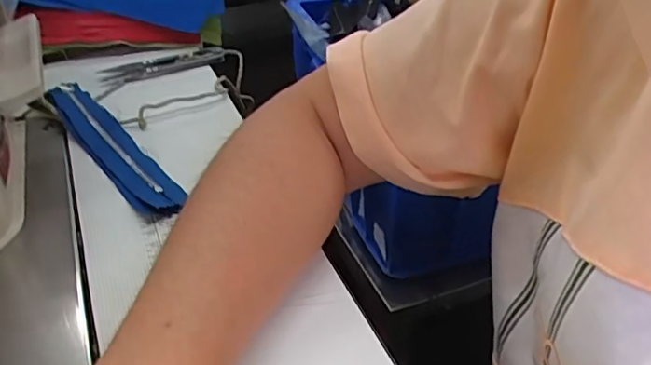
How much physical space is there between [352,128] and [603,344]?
0.490 ft

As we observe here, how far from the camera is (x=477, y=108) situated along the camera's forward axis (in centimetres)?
26.4

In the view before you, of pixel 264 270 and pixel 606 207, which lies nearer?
pixel 606 207

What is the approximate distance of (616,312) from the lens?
0.662ft

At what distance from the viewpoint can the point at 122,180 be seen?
35.1 cm

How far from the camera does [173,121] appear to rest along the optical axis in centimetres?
41.3

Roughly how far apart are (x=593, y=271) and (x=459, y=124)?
0.091m

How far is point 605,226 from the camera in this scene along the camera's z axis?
0.205 m

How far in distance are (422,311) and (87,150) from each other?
38.5 centimetres

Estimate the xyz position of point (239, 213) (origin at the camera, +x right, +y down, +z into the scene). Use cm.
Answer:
(-3.9, 1.4, 25.7)

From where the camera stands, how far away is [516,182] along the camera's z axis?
0.939 feet

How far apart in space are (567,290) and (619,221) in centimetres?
3.9

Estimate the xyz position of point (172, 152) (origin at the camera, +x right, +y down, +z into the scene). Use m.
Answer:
(-0.105, -0.021, 0.388)

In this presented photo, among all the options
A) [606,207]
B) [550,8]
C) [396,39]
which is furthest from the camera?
[396,39]

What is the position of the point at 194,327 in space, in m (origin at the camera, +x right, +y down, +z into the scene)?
(-0.050, 0.056, 0.218)

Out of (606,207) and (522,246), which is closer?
(606,207)

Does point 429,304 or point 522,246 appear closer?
point 522,246

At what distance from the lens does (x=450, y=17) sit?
26.7 cm

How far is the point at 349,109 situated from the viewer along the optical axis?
287 millimetres

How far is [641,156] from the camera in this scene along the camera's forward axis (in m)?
0.200

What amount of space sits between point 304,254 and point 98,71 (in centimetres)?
27.8

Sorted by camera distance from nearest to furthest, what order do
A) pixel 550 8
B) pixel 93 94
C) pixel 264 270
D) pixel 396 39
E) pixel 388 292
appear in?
pixel 550 8, pixel 264 270, pixel 396 39, pixel 93 94, pixel 388 292

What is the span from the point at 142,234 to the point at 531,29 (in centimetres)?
22.5
